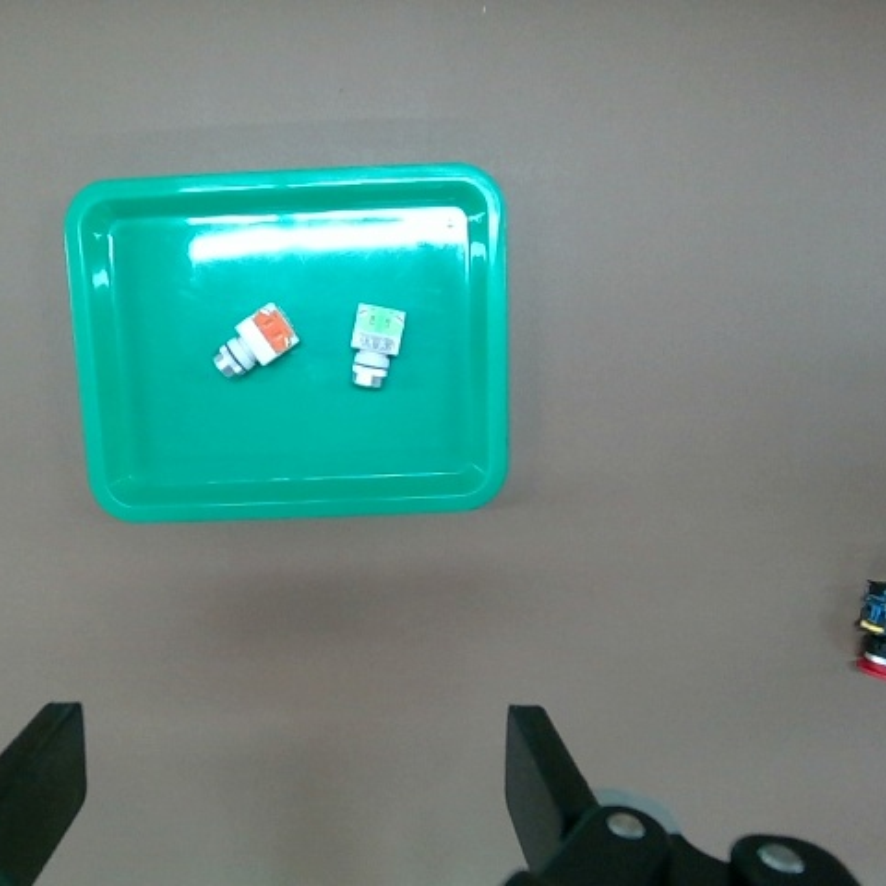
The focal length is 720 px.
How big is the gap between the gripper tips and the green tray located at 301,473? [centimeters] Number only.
42.9
